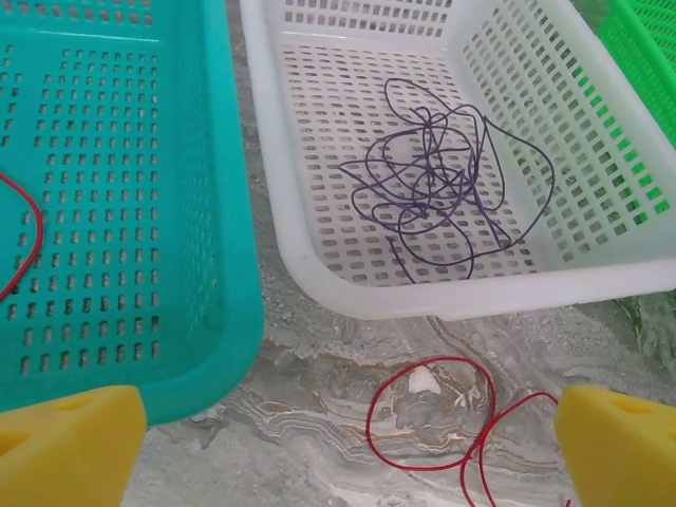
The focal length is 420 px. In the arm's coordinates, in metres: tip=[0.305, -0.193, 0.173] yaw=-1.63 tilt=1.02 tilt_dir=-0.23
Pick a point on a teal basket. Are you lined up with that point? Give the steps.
Teal basket: at (139, 295)
Where the gripper would land if lowered vertically: (272, 465)
Offset right in the image ≈ -0.087 m
Offset up in the image ≈ 0.088 m
Image right, in the arm's axes = (cos(yaw), sin(yaw)) = (cos(-1.63), sin(-1.63)) = (-0.059, -0.998)
Image up, in the arm's axes = (-sin(yaw), cos(yaw)) = (0.998, -0.059)
Move = offset right × image right + offset up × image up = -0.087 × (-0.059, -0.998) + 0.088 × (0.998, -0.059) = (0.093, 0.082) m
Goal = tip + move = (0.305, -0.193) + (0.093, 0.082) = (0.398, -0.111) m
Distance to move = √(0.093² + 0.082²) = 0.124 m
Lined up (within 0.02 m)? 0.124 ≥ 0.02, so no
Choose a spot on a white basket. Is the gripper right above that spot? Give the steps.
White basket: at (508, 57)
Where the gripper would land if lowered vertically: (272, 465)
Offset right in the image ≈ 0.175 m
Offset up in the image ≈ 0.331 m
Image right, in the arm's axes = (cos(yaw), sin(yaw)) = (cos(-1.63), sin(-1.63)) = (-0.059, -0.998)
Image up, in the arm's axes = (-sin(yaw), cos(yaw)) = (0.998, -0.059)
Move = offset right × image right + offset up × image up = 0.175 × (-0.059, -0.998) + 0.331 × (0.998, -0.059) = (0.320, -0.194) m
Goal = tip + move = (0.305, -0.193) + (0.320, -0.194) = (0.625, -0.387) m
Distance to move = √(0.320² + (-0.194)²) = 0.374 m
Lined up (within 0.02 m)? 0.374 ≥ 0.02, so no
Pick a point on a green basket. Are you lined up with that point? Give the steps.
Green basket: at (637, 32)
Where the gripper would land if lowered vertically: (272, 465)
Offset right in the image ≈ 0.275 m
Offset up in the image ≈ 0.340 m
Image right, in the arm's axes = (cos(yaw), sin(yaw)) = (cos(-1.63), sin(-1.63)) = (-0.059, -0.998)
Image up, in the arm's axes = (-sin(yaw), cos(yaw)) = (0.998, -0.059)
Move = offset right × image right + offset up × image up = 0.275 × (-0.059, -0.998) + 0.340 × (0.998, -0.059) = (0.323, -0.295) m
Goal = tip + move = (0.305, -0.193) + (0.323, -0.295) = (0.628, -0.488) m
Distance to move = √(0.323² + (-0.295)²) = 0.437 m
Lined up (within 0.02 m)? 0.437 ≥ 0.02, so no
